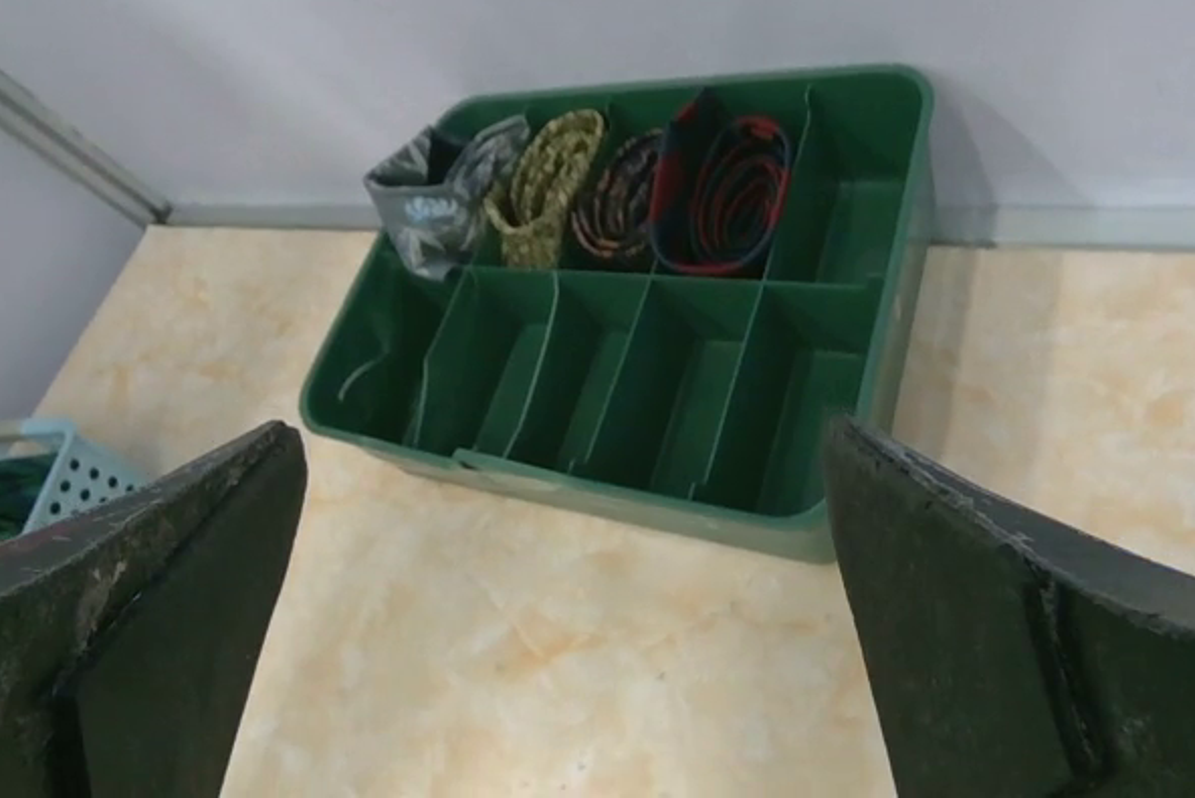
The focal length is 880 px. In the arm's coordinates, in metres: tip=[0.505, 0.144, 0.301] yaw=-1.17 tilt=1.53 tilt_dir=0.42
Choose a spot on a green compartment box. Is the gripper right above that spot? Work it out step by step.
Green compartment box: pixel (624, 394)
Going straight down, the gripper lands at: (862, 752)
Error right in the picture ≈ -0.073 m
Error up in the picture ≈ 0.154 m
Picture right, in the arm's axes = (cos(yaw), sin(yaw)) = (cos(-1.17), sin(-1.17)) = (0.390, -0.921)
Picture up, in the arm's axes = (-sin(yaw), cos(yaw)) = (0.921, 0.390)
Move = error right × picture right + error up × picture up = -0.073 × (0.390, -0.921) + 0.154 × (0.921, 0.390) = (0.113, 0.127) m
Target = tip + move = (0.505, 0.144) + (0.113, 0.127) = (0.618, 0.271) m
Distance to move = √(0.113² + 0.127²) = 0.170 m
Lined up (within 0.02 m)? 0.170 ≥ 0.02, so no
